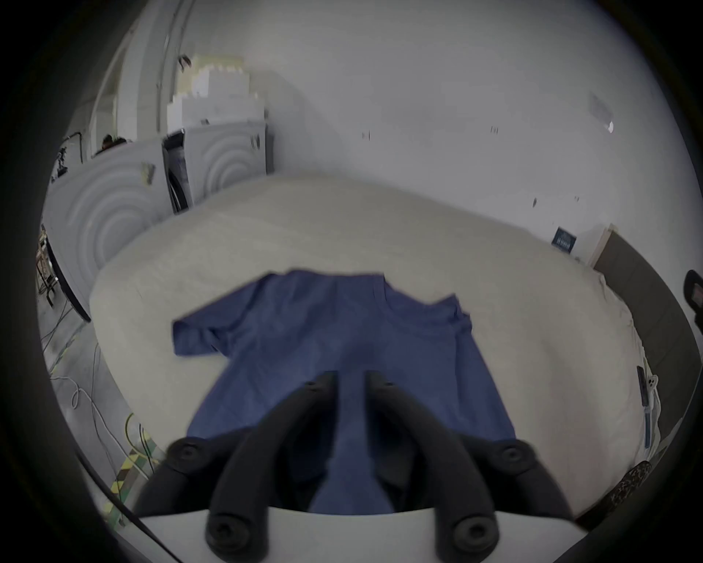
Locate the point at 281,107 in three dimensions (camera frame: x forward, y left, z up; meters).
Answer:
(0.950, 0.448, 1.099)

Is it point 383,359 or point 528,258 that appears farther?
point 528,258

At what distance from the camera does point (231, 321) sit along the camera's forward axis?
0.261 m

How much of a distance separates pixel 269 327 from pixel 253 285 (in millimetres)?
94

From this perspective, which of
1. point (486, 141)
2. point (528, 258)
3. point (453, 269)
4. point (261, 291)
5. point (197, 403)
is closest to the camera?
point (197, 403)

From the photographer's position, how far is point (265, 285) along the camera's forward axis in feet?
1.077

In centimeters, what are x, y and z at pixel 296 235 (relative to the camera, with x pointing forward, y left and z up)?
(47.7, 13.3, 11.3)

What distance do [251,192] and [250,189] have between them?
0.171ft

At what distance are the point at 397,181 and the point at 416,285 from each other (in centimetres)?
86.3

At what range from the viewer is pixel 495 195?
86.2 cm

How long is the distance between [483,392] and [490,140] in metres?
1.104

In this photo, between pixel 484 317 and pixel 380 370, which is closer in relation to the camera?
pixel 380 370

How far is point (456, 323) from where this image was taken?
1.022 ft

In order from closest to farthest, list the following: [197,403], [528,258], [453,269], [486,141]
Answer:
[197,403] < [453,269] < [528,258] < [486,141]

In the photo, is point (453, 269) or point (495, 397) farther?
point (453, 269)

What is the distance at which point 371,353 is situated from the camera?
26.3 centimetres

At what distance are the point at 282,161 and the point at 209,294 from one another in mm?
1217

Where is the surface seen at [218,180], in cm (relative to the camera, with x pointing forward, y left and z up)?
(80.6, 65.8, 50.4)

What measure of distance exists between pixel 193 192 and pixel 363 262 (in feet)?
2.823

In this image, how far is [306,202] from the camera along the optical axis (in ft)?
2.146

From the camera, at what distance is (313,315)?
0.294 meters

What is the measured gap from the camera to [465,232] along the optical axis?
0.621m

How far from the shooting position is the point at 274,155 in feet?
3.824
